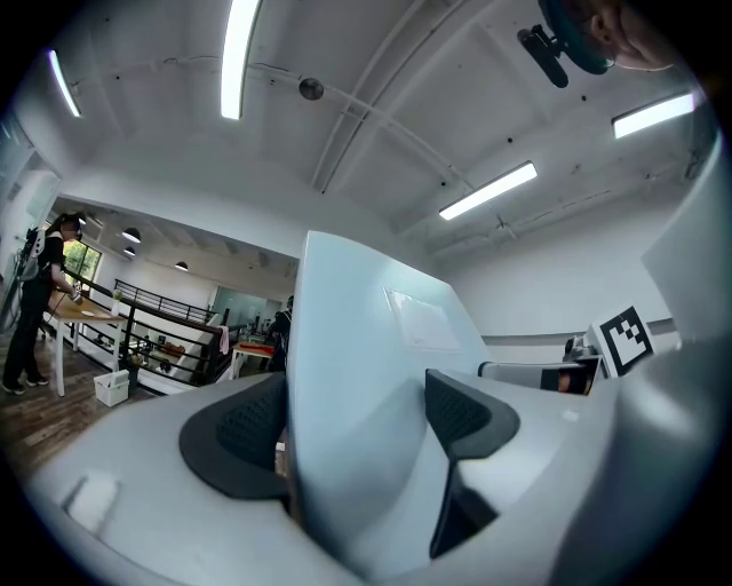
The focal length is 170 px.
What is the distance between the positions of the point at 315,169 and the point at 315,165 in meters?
0.091

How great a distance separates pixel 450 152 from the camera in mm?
1755

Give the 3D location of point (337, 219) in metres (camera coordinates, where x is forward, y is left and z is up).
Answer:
(2.821, 0.406, 1.217)

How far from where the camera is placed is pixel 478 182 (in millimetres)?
2013

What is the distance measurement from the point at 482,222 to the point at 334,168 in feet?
8.858

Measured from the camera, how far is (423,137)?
166.6 cm

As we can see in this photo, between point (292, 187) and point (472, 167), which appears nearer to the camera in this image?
point (472, 167)

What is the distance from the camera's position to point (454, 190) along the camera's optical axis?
2.309m

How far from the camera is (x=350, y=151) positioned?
1953 mm

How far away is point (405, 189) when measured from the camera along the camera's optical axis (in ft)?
8.379

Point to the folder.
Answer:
[367,342]

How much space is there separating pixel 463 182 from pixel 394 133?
121.4 centimetres

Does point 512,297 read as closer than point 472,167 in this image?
No

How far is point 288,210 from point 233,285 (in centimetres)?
482.1

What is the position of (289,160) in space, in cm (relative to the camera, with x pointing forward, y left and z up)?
(231.0, 116.8, 211.2)

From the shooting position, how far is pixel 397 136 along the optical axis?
5.540 feet

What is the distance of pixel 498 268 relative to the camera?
2.680m

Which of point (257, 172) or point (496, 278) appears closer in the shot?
point (257, 172)
